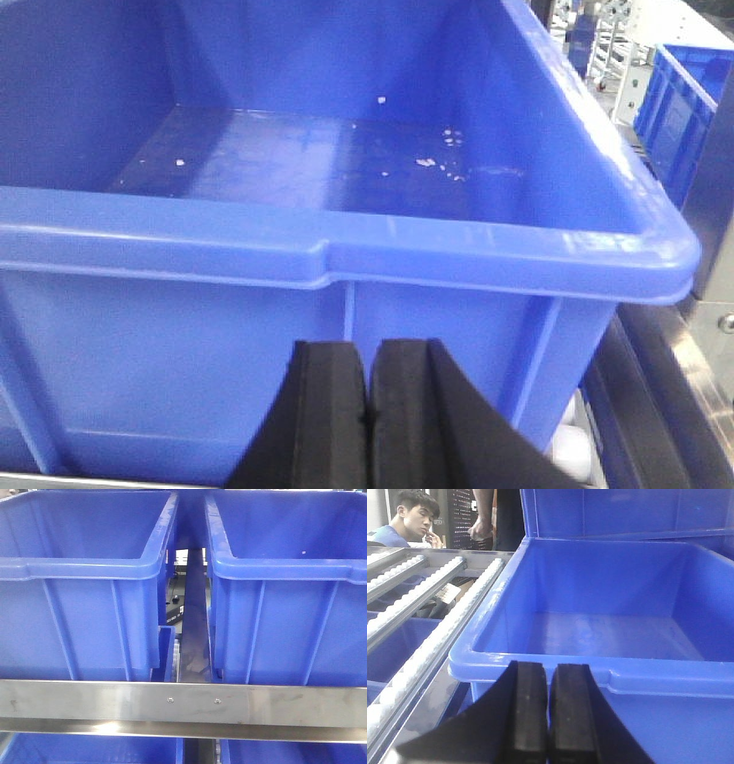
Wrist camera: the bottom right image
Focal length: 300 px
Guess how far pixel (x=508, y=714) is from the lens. About 8.3 centimeters.
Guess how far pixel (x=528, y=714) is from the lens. About 8.8 centimeters.
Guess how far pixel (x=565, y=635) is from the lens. About 59.5 centimeters.
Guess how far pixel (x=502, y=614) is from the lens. About 33.4 centimeters.
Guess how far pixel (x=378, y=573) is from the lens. About 103.9 centimeters.
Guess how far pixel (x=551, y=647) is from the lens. About 55.6 centimeters.
